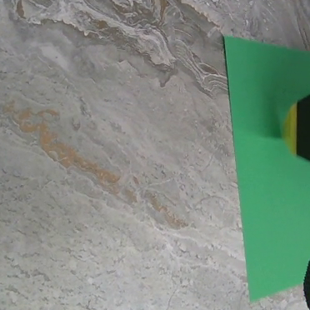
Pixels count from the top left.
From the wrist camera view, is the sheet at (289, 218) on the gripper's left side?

No.

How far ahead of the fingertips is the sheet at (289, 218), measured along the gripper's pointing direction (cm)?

13.8 cm.

